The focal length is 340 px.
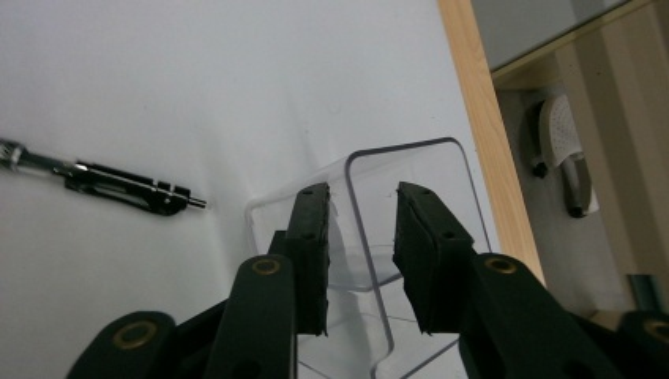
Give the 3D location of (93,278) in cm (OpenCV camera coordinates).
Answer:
(-10.5, 3.9, 14.9)

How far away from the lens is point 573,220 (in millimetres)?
1708

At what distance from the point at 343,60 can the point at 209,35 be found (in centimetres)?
9.5

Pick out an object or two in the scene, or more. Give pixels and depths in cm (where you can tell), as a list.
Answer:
- pen (119,183): 15.3 cm
- clear box (411,169)

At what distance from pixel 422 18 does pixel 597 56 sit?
109.9cm

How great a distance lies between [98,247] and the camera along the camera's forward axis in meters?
0.15

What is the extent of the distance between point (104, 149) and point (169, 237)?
0.167 ft

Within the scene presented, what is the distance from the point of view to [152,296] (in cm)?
15.9

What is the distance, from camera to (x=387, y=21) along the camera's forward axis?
0.28 m

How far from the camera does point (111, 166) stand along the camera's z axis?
0.16 metres

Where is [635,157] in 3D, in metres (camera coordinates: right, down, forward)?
(0.925, -0.098, 1.046)

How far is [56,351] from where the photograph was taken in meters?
0.14

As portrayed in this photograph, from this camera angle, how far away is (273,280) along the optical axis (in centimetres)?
6.6

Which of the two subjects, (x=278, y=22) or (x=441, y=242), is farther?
(x=278, y=22)

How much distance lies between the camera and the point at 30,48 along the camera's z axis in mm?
152

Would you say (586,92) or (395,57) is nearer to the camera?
(395,57)

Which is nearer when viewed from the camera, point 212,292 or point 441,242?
point 441,242

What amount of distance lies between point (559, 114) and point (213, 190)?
1.80 m
